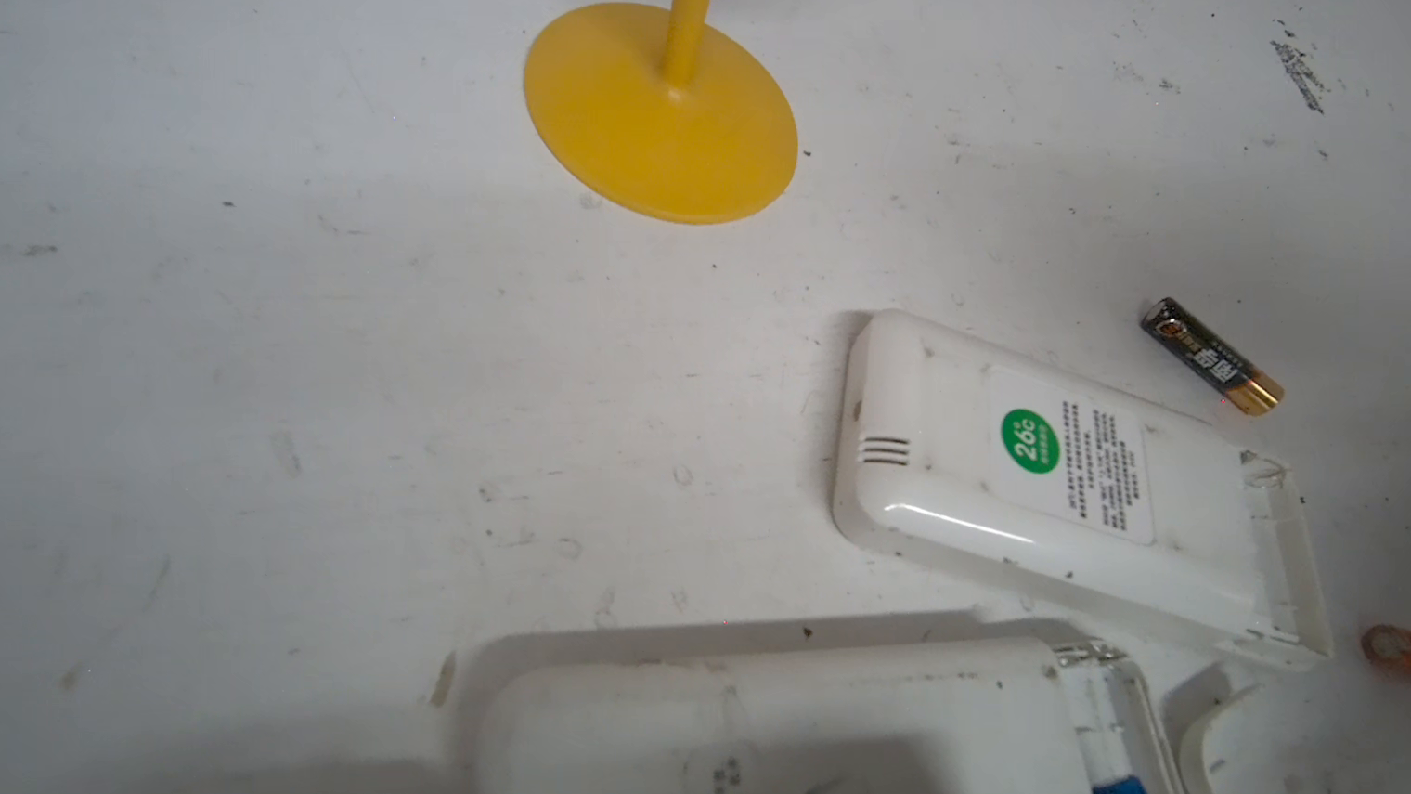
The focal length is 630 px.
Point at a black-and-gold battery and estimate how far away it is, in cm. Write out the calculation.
Pixel: (1221, 366)
Opposite edges: (1150, 308), (1272, 408)
Apparent span = √((1272 − 1150)² + (408 − 308)²) = 158 px
Real span ≈ 4.6 cm
Depth = focal length × real span ÷ apparent span = 630 × 4.6 ÷ 158 = 18.3 cm
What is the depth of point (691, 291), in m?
0.150
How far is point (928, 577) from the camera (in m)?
0.140
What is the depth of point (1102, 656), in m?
0.144
